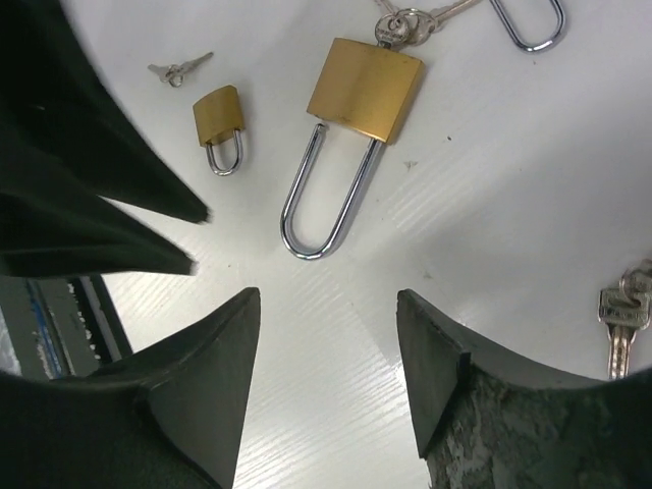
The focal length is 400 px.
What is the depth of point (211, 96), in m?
0.275
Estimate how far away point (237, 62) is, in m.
0.281
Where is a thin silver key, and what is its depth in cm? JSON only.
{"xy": [626, 318], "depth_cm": 16.7}
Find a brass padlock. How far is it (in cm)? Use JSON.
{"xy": [218, 112], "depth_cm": 27.1}
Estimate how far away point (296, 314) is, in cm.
25.1
